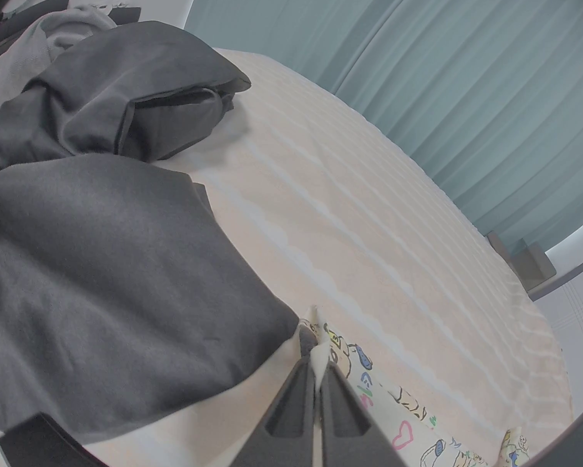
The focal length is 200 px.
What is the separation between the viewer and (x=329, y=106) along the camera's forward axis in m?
0.598

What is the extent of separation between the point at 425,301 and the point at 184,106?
0.305m

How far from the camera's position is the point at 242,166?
0.207 metres

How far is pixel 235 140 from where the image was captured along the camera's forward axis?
0.233m

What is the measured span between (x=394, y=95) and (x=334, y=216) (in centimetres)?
111.2

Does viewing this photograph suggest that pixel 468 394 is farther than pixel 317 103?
No

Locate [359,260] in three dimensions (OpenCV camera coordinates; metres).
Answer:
(0.069, 0.027, 0.194)

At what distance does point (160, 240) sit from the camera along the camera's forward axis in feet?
0.243

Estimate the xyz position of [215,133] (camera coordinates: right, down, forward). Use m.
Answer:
(-0.093, -0.121, 0.227)

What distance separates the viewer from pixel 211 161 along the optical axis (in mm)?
193

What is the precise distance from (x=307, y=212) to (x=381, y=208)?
0.498 feet

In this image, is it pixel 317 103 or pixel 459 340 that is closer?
pixel 459 340

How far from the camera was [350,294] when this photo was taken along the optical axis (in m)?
0.161

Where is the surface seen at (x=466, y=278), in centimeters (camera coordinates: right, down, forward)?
(35.7, 8.5, 30.8)

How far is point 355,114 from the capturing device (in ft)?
2.404

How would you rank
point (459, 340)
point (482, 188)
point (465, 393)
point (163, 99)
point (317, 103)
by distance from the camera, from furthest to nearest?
point (482, 188) > point (317, 103) > point (459, 340) > point (465, 393) > point (163, 99)

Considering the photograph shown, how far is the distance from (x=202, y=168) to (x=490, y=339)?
509mm

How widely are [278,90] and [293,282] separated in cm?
52.4

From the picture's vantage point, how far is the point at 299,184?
0.759ft

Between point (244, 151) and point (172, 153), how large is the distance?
86mm

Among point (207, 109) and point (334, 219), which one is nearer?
point (207, 109)

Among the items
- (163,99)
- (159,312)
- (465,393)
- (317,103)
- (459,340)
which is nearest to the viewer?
(159,312)

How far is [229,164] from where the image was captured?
7.92 inches
